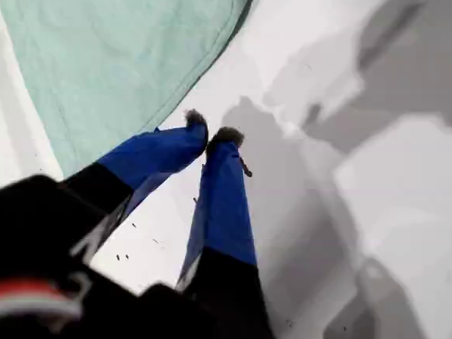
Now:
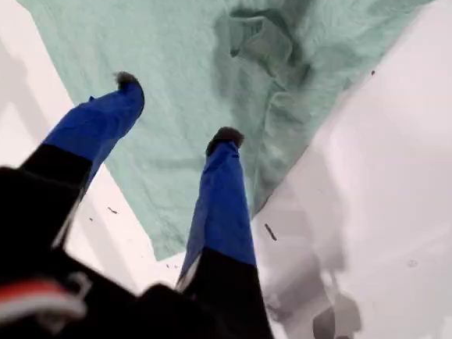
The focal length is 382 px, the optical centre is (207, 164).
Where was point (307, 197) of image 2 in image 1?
[292, 117]
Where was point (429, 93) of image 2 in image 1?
out of view
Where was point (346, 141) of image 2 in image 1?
[336, 2]
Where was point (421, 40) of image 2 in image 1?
out of view
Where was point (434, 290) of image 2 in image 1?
out of view
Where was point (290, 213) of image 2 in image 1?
[269, 152]
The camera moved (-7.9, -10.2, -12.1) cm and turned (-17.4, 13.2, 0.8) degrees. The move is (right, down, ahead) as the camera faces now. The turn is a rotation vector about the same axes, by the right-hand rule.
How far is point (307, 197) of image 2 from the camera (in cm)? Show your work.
Match in image 1: (292, 117)
Lens distortion: small
With the camera's turn undone = (292, 117) rotated by (17.4, -13.2, -0.8) degrees = (204, -8)
Disparity in y = -8 - 197 = -205 px
Pixels from centre = -8 - 164 = -172 px
Depth = (focal length · move down - pixels from centre · move ahead) / disparity = (382 · (-10.2) - (-172) · (-12.1)) / (-205) = (-3896.4 - 2081.2) / (-205) = -5977.6 / (-205) = 29.2 cm
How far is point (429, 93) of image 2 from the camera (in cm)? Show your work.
Match in image 1: out of view, so can't triangulate
Depth by eye ≈ 23.9 cm
